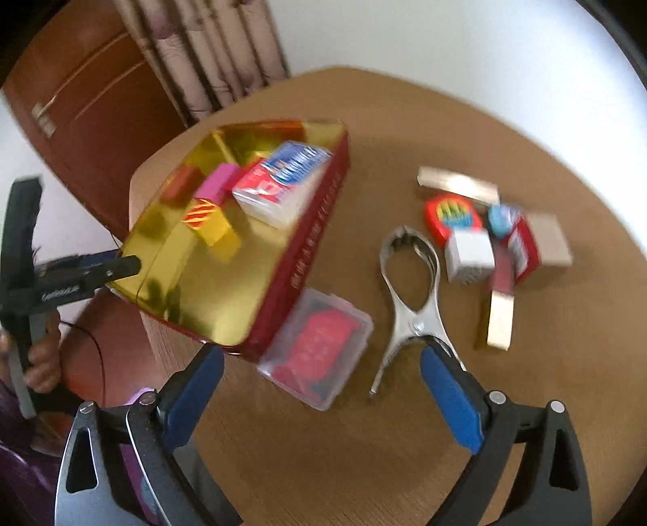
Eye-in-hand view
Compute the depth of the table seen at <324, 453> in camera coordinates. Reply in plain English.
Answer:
Depth: 12.1 cm.
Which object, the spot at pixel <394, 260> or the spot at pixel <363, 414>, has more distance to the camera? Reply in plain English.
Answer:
Probably the spot at pixel <394, 260>.
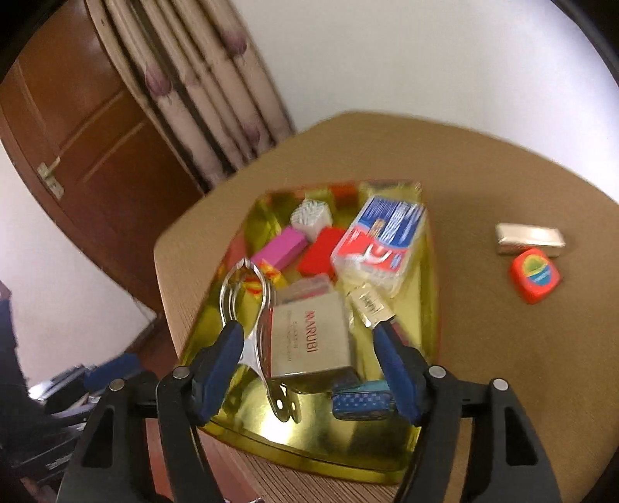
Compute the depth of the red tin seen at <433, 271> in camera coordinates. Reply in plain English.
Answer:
Depth: 18.7 cm.
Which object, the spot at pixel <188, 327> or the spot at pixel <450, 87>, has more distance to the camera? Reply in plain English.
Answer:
Probably the spot at pixel <450, 87>.
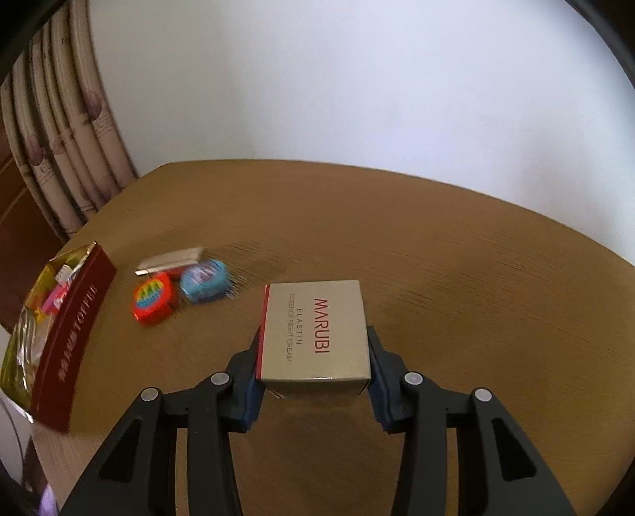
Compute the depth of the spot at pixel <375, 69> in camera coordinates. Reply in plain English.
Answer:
Depth: 21.8 cm.
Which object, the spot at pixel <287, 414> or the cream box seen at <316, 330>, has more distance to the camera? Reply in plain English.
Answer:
Probably the spot at pixel <287, 414>.
